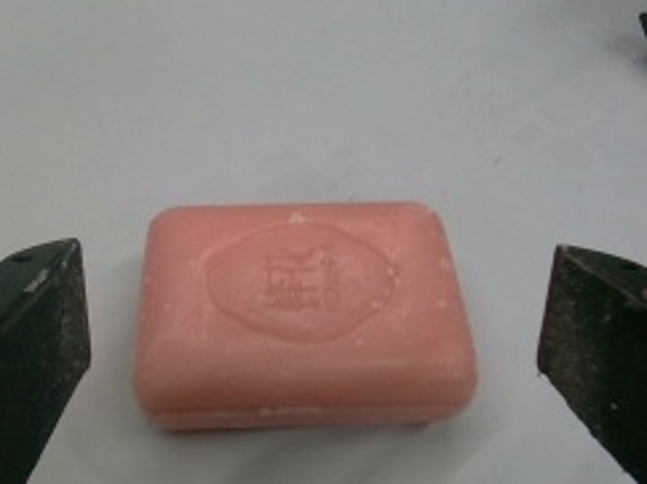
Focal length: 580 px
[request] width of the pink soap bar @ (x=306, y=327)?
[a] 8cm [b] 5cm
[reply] [b]
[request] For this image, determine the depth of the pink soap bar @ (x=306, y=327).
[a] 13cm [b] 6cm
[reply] [a]
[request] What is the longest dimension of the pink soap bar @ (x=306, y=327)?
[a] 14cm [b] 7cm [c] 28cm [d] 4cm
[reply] [b]
